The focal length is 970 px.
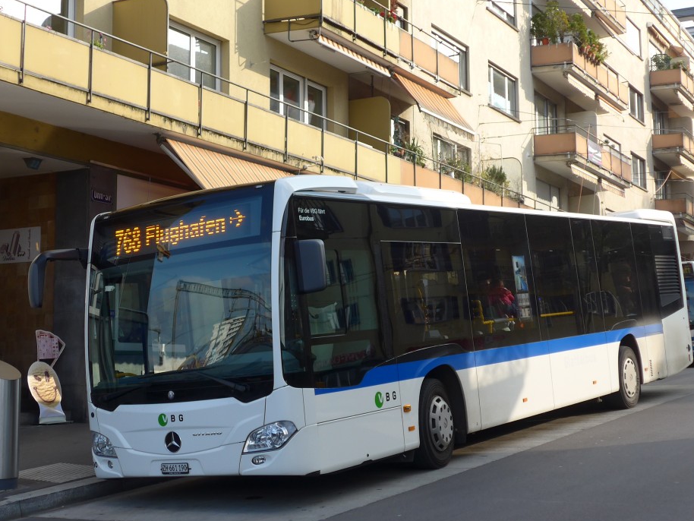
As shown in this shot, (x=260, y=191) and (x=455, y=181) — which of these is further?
(x=455, y=181)

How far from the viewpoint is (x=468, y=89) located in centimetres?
2942

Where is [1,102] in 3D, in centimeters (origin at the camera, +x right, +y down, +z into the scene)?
(-494, -226, 1360)

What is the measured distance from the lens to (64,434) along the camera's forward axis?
1406cm

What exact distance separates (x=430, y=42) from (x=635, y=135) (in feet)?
71.4

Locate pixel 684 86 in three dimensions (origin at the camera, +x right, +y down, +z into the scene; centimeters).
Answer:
(1661, -859, 4816)

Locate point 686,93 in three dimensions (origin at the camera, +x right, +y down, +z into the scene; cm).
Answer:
(1694, -834, 4892)

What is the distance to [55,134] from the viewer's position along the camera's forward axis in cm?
1505

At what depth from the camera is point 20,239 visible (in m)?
16.6

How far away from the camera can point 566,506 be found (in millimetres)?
7640

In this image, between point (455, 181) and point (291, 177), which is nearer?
point (291, 177)

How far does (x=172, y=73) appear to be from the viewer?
17.5m

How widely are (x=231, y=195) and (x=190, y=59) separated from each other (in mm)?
9892

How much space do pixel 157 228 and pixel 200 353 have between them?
4.46ft

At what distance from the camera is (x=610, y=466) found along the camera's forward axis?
30.9 ft

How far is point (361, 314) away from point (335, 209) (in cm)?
103

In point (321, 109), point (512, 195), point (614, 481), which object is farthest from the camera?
point (512, 195)

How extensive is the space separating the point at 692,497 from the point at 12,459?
638cm

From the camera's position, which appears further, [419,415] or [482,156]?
[482,156]

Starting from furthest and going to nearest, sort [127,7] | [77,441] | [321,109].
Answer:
[321,109], [127,7], [77,441]

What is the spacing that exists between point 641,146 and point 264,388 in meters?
41.5

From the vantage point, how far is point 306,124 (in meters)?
19.5

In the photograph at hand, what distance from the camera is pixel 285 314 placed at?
836cm
